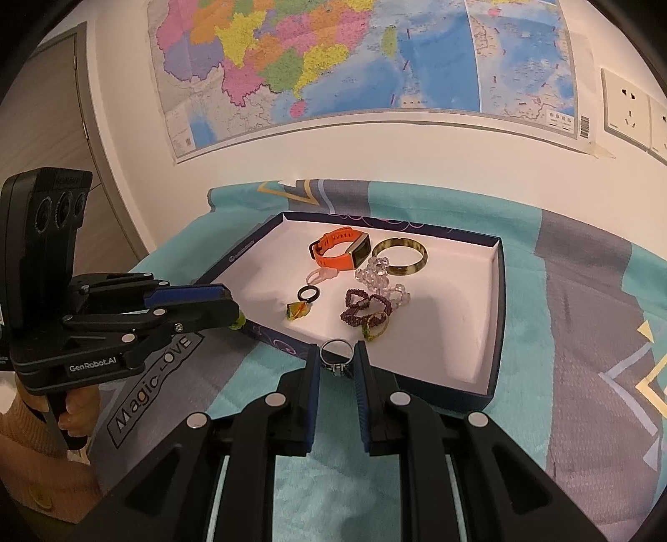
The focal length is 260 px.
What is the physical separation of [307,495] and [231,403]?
0.10m

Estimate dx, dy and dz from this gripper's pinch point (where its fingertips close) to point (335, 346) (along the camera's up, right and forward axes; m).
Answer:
(0.006, -0.001, 0.005)

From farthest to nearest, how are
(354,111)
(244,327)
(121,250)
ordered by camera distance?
(121,250), (354,111), (244,327)

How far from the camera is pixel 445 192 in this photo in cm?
31.0

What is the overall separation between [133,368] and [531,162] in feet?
1.37

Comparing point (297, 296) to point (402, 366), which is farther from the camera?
point (297, 296)

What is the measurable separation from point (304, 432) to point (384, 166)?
0.37 m

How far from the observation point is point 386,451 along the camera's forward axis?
0.221ft

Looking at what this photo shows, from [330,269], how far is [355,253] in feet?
0.10

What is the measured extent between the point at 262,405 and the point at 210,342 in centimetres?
19.1

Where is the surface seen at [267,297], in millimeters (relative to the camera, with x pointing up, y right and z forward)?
(-10, -74, 269)

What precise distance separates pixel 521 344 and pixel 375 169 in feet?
1.01

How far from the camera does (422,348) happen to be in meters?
0.19

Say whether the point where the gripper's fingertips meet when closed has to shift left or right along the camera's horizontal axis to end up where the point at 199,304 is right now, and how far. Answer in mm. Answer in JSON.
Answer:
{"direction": "left", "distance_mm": 79}

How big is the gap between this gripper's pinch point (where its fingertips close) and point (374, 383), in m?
0.04

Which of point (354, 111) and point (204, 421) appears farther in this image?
point (354, 111)

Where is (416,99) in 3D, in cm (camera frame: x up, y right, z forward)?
(24.6, 10.6, 25.4)

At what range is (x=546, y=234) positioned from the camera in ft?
0.81

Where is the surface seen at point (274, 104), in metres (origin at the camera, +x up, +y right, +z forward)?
(0.322, -0.105, 0.352)

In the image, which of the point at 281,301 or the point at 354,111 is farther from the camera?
the point at 354,111

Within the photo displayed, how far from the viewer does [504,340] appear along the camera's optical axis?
177mm

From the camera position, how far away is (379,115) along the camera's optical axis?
295mm

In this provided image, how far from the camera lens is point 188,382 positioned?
0.20m

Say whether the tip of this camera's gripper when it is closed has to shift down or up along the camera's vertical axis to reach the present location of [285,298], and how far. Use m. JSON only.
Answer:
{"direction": "up", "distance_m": 0.026}

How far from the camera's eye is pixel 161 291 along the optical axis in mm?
140

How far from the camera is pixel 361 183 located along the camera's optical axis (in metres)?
0.37

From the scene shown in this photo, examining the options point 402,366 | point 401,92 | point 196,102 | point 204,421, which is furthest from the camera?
point 196,102
